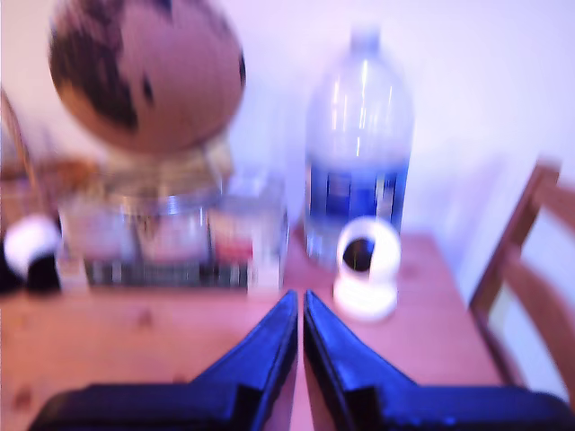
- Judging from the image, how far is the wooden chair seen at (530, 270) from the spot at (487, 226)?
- About 15.8 centimetres.
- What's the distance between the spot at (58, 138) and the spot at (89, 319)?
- About 40.3 centimetres.
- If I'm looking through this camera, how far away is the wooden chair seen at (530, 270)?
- About 57.6 centimetres.
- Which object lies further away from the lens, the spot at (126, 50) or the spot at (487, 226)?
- The spot at (487, 226).
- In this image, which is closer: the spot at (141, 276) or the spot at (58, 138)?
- The spot at (141, 276).
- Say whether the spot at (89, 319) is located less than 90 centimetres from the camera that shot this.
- Yes.
